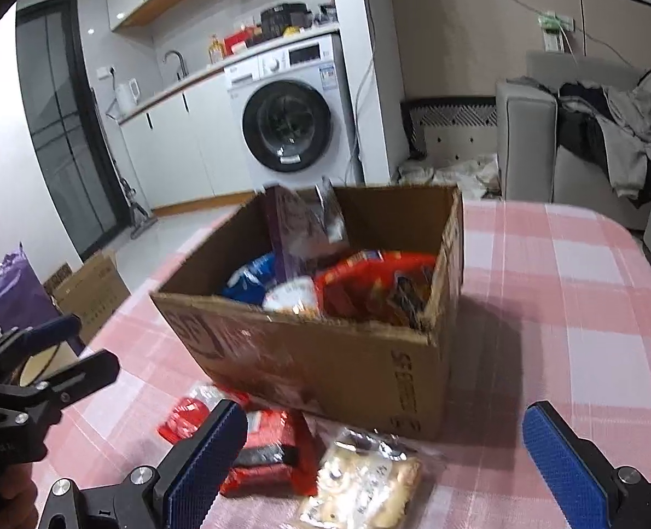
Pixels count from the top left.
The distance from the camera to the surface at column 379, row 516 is 141 mm.
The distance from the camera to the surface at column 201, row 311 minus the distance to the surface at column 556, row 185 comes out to -843 mm.
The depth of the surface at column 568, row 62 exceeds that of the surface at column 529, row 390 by 1050 mm.
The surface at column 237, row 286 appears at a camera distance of 261 mm.
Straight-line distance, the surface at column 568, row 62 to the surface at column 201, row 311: 2080 mm.
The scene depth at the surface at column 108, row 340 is 391 mm.
